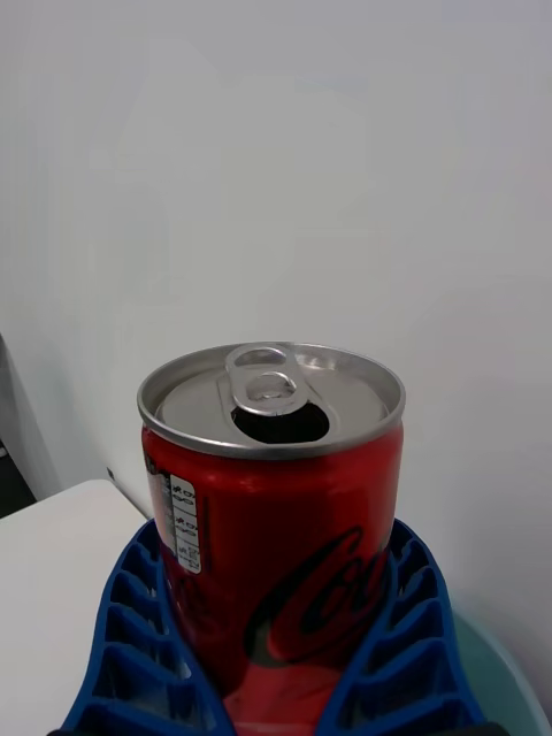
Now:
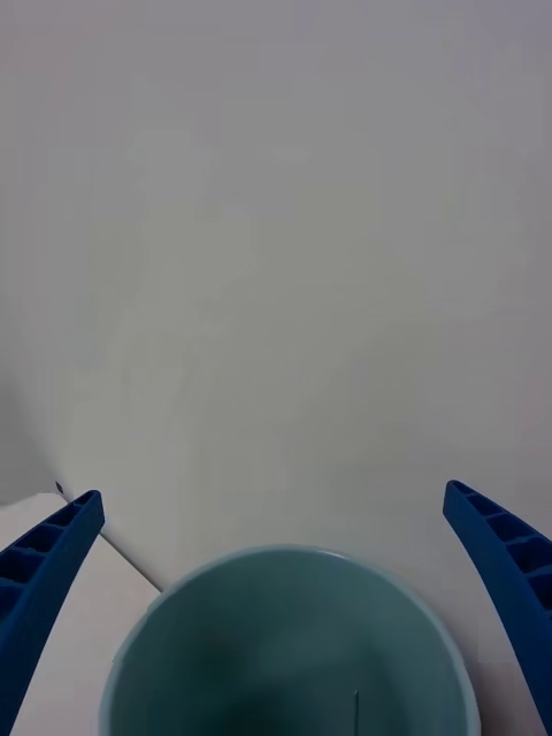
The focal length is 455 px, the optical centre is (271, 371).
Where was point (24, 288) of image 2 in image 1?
[63, 280]
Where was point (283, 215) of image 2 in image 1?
[329, 200]
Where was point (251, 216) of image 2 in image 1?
[292, 202]
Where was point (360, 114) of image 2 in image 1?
[424, 72]
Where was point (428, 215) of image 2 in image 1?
[512, 196]
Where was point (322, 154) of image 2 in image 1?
[376, 126]
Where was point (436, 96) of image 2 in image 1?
[529, 37]
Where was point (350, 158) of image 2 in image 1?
[410, 128]
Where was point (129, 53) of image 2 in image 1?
[152, 22]
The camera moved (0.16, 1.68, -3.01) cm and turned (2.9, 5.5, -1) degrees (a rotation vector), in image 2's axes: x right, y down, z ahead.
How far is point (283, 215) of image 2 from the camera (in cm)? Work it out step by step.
In image 1: (329, 200)
Lens distortion: small
Without the rotation = (329, 200) rotated by (-2.9, -5.5, 1) degrees = (287, 228)
Disparity in y = 228 - 215 = 13 px
Pixels from centre = 228 - 371 = -143 px
Depth = (focal length × move down - pixels from centre × move ahead) / disparity = (455 × 1.68 - (-143) × (-3.01)) / 13 = (764.4 - 430.43) / 13 = 333.97 / 13 = 25.7 cm
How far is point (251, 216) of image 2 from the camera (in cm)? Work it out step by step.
In image 1: (292, 202)
Lens distortion: small
Without the rotation = (292, 202) rotated by (-2.9, -5.5, 1) degrees = (251, 228)
Disparity in y = 228 - 216 = 12 px
Pixels from centre = 228 - 371 = -143 px
Depth = (focal length × move down - pixels from centre × move ahead) / disparity = (455 × 1.68 - (-143) × (-3.01)) / 12 = (764.4 - 430.43) / 12 = 333.97 / 12 = 27.8 cm
